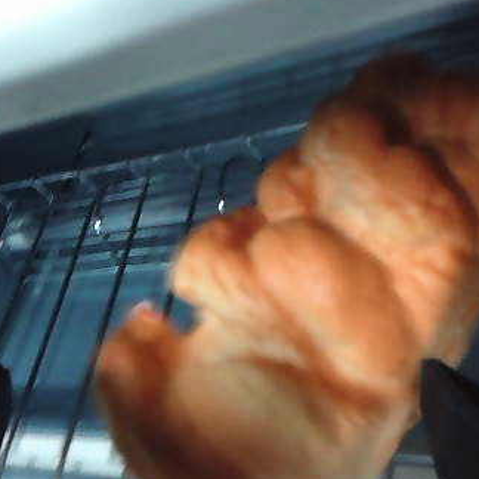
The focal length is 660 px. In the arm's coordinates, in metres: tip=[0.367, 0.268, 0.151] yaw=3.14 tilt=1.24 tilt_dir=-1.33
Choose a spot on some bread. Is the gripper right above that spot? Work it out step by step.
Bread: at (351, 300)
Spot straight below the gripper: (219, 384)
Error right in the picture ≈ 0.029 m
Error up in the picture ≈ 0.005 m
Picture right, in the arm's axes = (cos(yaw), sin(yaw)) = (cos(3.14), sin(3.14)) = (-1.000, 0.002)
Picture up, in the arm's axes = (-sin(yaw), cos(yaw)) = (-0.002, -1.000)
Move = error right * picture right + error up * picture up = 0.029 * (-1.000, 0.002) + 0.005 * (-0.002, -1.000) = (-0.029, -0.005) m
New position = tip + move = (0.367, 0.268) + (-0.029, -0.005) = (0.338, 0.263) m
Distance to move = sqrt((-0.029)^2 + (-0.005)^2) = 0.029 m
Lined up (within 0.02 m)? 0.029 >= 0.02, so no
